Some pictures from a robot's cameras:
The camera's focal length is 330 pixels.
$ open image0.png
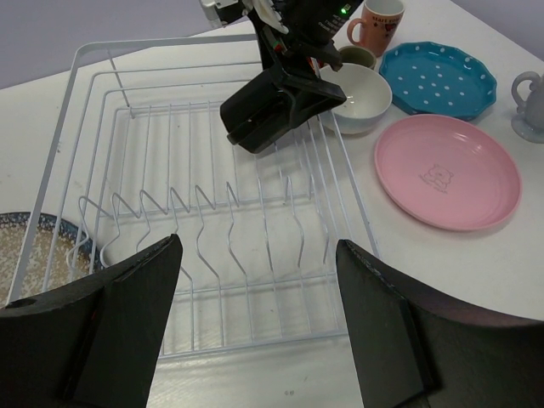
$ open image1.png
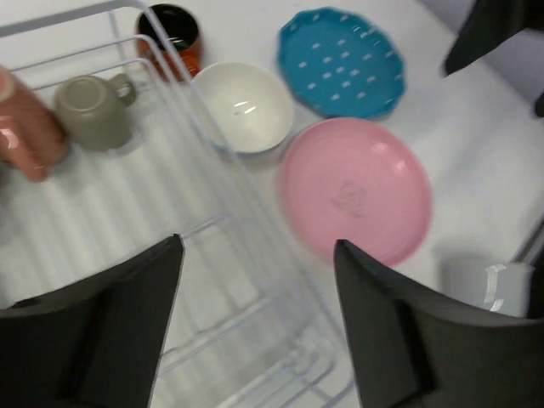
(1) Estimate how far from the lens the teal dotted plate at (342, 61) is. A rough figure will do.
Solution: Approximately 19 inches
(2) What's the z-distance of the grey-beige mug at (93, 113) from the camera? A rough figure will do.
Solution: Approximately 13 inches
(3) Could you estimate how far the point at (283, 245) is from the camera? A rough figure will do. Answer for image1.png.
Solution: Approximately 15 inches
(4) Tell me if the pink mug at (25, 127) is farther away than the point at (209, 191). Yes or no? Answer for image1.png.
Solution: No
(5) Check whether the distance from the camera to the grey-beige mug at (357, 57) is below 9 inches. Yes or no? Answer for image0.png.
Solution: No
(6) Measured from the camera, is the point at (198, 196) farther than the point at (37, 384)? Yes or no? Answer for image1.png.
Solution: Yes
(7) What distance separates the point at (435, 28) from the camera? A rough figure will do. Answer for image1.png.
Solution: Approximately 22 inches
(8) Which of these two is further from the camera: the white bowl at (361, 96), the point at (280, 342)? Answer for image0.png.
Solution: The white bowl at (361, 96)
